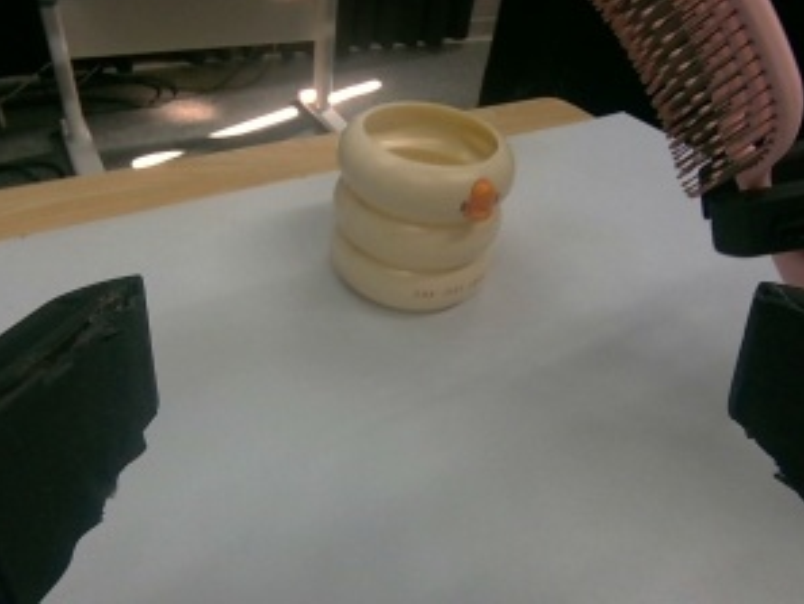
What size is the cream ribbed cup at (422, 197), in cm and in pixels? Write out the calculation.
Actual span ≈ 12.8 cm
Endpoints: (412, 309), (431, 104)
Span in the image = sqrt((431 - 412)^2 + (309 - 104)^2) = 206 px
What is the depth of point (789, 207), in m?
0.20
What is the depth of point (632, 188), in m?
0.52
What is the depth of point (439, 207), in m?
0.31
